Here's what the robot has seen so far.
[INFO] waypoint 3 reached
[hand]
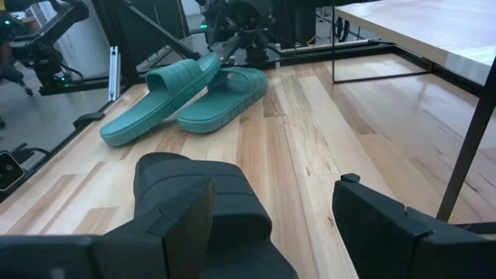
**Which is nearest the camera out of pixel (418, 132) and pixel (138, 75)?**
Pixel (418, 132).

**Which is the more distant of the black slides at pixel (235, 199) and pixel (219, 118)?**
Pixel (219, 118).

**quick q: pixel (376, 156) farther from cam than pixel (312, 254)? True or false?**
True.

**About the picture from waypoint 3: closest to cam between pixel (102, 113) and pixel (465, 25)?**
Pixel (465, 25).

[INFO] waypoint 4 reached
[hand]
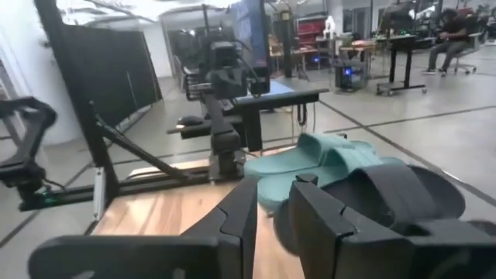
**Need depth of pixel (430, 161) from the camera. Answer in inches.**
90.2 inches.

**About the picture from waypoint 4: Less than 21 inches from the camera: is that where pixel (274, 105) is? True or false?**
False.

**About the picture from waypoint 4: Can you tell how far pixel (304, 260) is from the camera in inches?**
3.3 inches.

